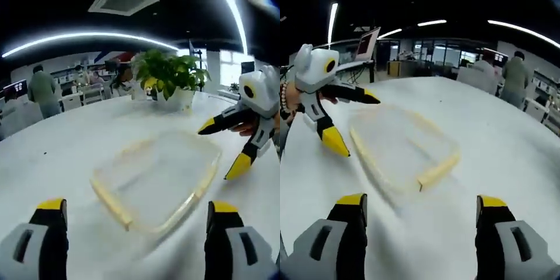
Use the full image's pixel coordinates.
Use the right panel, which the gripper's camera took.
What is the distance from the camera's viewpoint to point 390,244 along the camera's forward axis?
10.5 centimetres

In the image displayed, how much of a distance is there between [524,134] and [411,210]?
1.561 feet

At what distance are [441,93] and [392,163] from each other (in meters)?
0.49

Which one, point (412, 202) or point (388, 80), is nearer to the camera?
point (412, 202)

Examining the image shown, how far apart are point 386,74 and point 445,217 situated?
227.01 inches

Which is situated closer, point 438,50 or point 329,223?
point 329,223

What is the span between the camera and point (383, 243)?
0.345ft

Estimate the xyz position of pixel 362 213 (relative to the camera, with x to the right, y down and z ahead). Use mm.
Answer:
(-45, 57, 76)

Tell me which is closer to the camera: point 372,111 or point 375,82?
point 372,111

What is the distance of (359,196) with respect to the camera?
0.09 m

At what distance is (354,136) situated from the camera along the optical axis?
0.25m

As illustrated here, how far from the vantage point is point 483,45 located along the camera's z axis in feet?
11.59

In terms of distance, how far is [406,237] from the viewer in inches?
4.53

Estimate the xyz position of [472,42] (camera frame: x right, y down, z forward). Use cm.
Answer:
(217.8, -406.7, 361.5)

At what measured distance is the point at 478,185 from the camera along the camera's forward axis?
0.18m

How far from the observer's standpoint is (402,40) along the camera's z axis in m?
4.50

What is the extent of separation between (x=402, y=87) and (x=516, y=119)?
2.003ft
